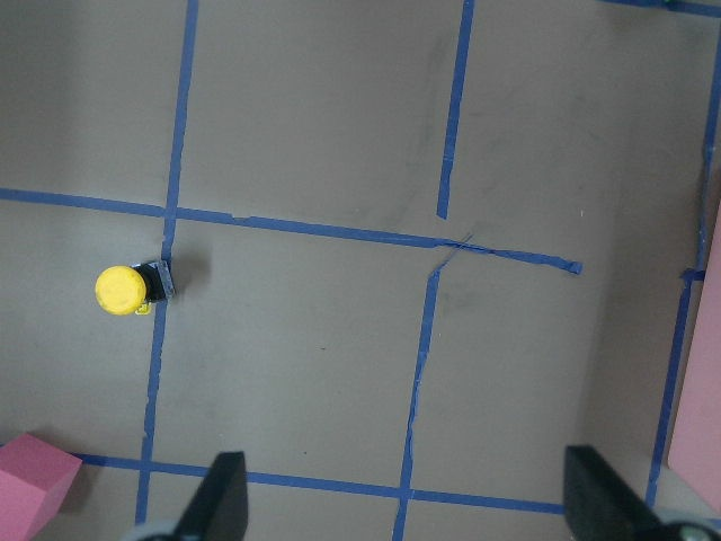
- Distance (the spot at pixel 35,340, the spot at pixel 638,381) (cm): 56.3
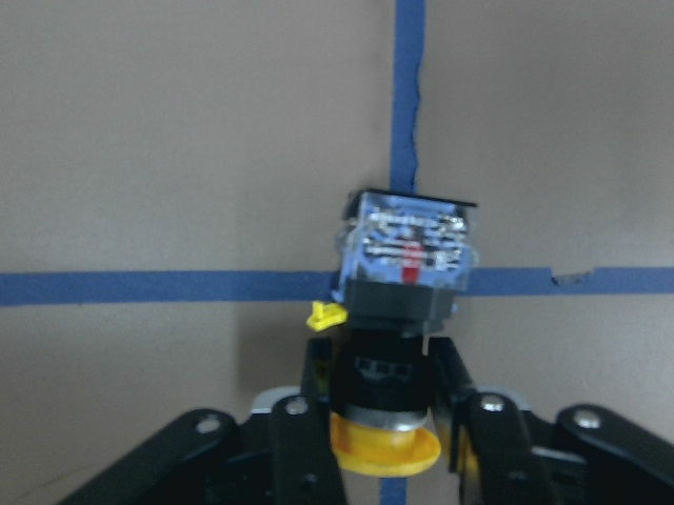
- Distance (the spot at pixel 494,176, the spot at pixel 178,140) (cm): 10.4
